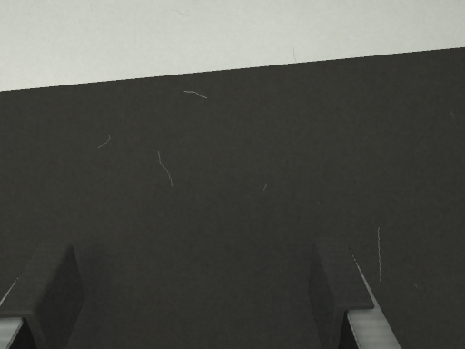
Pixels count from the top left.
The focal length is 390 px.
Query: teleop check: sideways distance from claw to the spot at (457, 299)? No need to be exact.
Result: It's 0.11m right.
Query: With respect to the TCP, which is closer, the spot at (380, 252) or the spot at (291, 313)?
Result: the spot at (291, 313)
Query: If we only count the gripper's forward direction, how far is the spot at (457, 299) from the fingertips? No need to be exact.
Result: It's 0.03m.
Query: To have my jaws aim straight at the spot at (457, 299), which way in my camera view: up or down?
Result: The answer is down.
